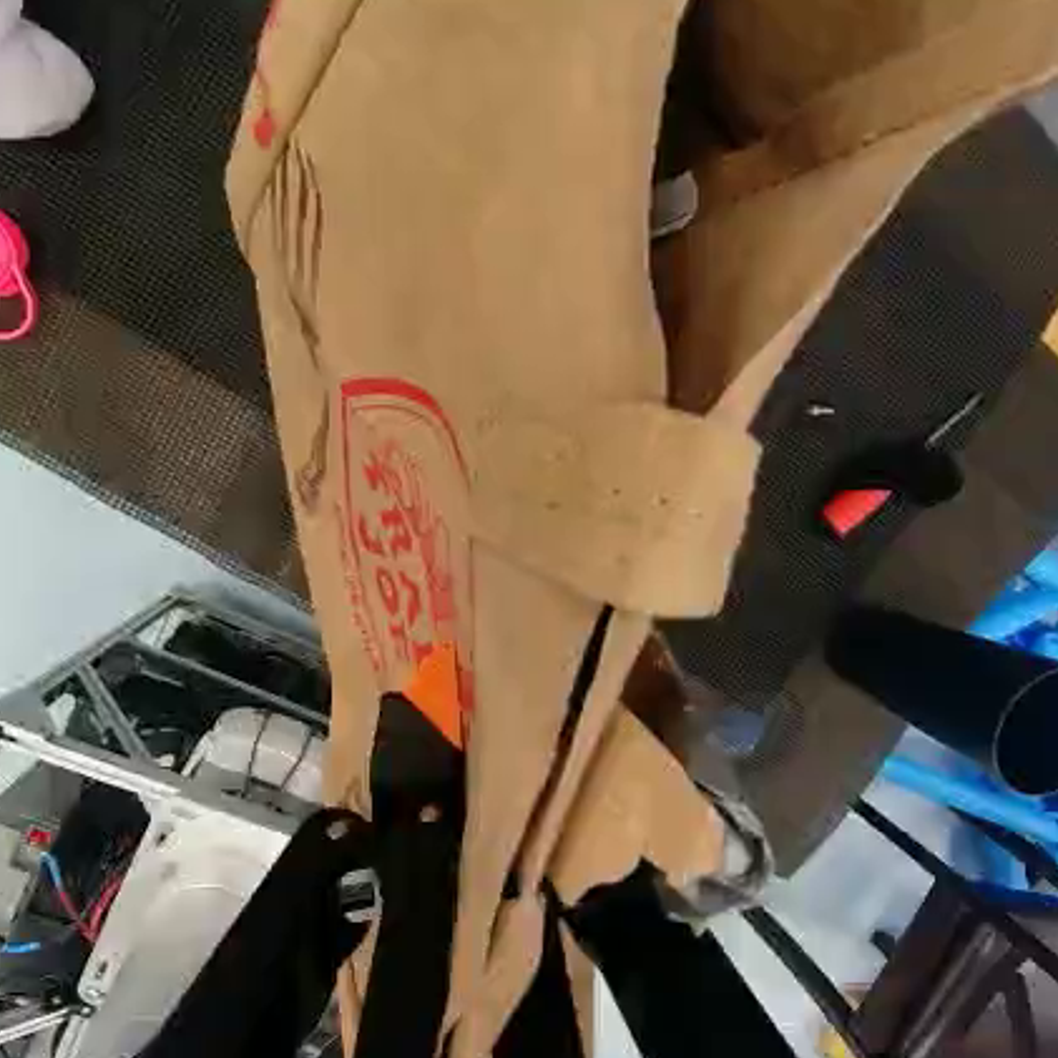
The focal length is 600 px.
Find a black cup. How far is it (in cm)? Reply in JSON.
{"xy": [1003, 689], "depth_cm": 36.5}
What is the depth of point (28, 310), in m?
0.390
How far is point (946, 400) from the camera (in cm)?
48.2
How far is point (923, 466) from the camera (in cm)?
45.1
